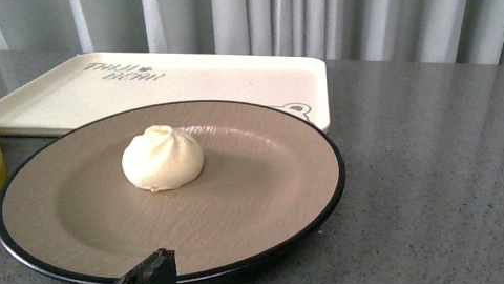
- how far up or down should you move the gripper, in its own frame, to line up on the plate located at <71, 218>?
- 9.0 cm down
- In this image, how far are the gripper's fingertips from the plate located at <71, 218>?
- 22.5 cm
